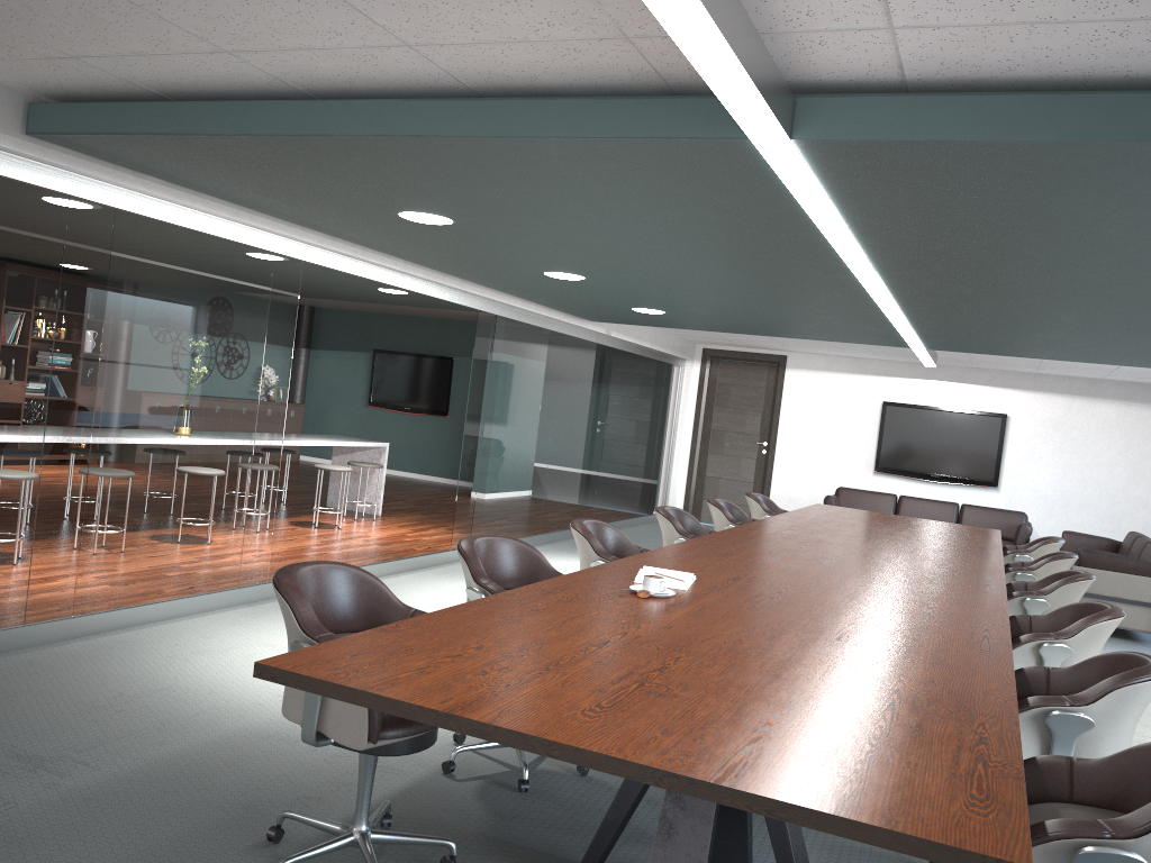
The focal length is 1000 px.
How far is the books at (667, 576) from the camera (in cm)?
343.5
